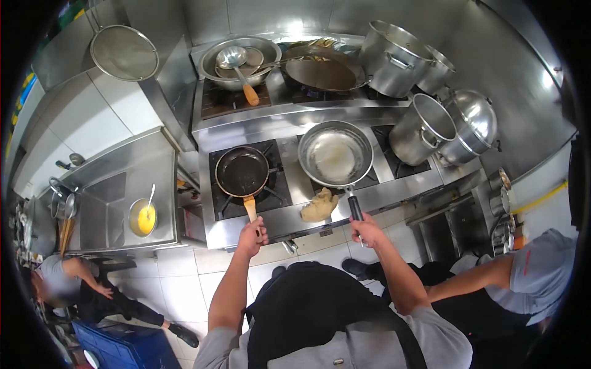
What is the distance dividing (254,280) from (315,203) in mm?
961

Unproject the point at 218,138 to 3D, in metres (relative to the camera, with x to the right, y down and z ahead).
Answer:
(-0.364, -0.212, 0.829)

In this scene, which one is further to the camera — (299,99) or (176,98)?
(299,99)

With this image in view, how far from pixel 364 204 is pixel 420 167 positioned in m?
0.388

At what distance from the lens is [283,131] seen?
870mm

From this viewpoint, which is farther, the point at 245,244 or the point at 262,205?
the point at 262,205

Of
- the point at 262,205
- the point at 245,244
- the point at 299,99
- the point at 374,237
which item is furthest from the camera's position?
the point at 299,99

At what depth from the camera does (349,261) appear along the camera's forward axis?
1.343m

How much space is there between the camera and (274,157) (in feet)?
2.621

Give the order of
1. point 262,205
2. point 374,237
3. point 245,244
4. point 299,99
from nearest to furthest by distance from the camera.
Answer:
1. point 374,237
2. point 245,244
3. point 262,205
4. point 299,99

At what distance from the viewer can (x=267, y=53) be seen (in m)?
0.707

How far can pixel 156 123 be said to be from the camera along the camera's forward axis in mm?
536

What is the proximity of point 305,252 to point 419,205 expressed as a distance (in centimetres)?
124.2

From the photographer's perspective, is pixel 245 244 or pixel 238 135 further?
pixel 238 135

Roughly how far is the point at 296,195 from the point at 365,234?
1.065 ft

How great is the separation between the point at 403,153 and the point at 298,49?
755mm

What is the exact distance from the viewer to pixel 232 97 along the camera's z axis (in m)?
0.768

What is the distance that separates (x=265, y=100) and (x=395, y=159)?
2.298 feet

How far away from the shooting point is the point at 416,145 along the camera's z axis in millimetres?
743

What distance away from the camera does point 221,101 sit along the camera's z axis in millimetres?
755

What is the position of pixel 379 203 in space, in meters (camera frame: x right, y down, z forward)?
(0.503, 0.123, 1.051)

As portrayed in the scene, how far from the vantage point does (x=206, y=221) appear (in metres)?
0.677

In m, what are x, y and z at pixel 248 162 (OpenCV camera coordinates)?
(-0.356, -0.154, 1.410)
